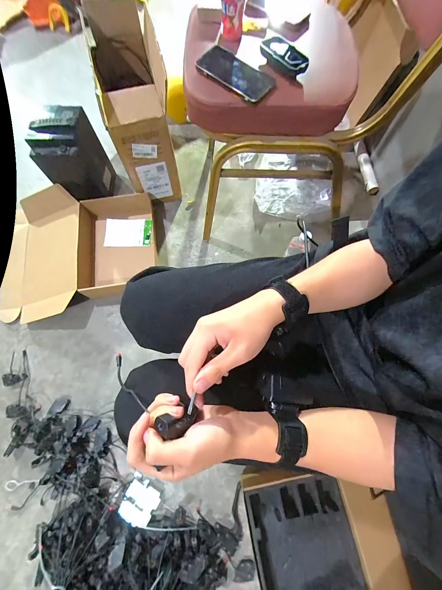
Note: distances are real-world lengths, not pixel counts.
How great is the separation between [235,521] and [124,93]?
3.993ft

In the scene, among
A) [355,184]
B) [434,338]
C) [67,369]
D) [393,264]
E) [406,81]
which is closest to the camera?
[434,338]

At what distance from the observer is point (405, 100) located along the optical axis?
0.531 m

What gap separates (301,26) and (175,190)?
0.579 m

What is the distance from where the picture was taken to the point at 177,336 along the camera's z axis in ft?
1.083

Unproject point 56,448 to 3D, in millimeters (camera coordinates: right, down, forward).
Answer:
(-491, 459, 665)

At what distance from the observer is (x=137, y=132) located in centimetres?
70.8

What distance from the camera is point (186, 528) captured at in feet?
2.035

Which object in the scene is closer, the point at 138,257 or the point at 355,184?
the point at 138,257

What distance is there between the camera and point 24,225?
93.3 cm

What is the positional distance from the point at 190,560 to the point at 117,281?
876 mm

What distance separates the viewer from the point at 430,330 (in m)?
0.243

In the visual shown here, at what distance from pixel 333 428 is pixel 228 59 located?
740mm

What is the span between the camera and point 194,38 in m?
0.562

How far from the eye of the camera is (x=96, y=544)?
58.3 cm

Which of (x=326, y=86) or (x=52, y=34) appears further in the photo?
(x=52, y=34)

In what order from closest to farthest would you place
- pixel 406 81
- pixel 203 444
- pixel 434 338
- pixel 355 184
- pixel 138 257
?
pixel 203 444 < pixel 434 338 < pixel 406 81 < pixel 138 257 < pixel 355 184

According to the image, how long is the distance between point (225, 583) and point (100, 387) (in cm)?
64.1

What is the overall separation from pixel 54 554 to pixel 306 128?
1.224 metres

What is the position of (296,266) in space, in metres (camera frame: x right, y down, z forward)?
(0.115, -0.042, 0.371)

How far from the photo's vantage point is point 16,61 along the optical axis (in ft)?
4.759

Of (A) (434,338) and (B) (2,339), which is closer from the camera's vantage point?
(A) (434,338)

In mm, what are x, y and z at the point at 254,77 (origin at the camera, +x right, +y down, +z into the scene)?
(67, -447, 524)
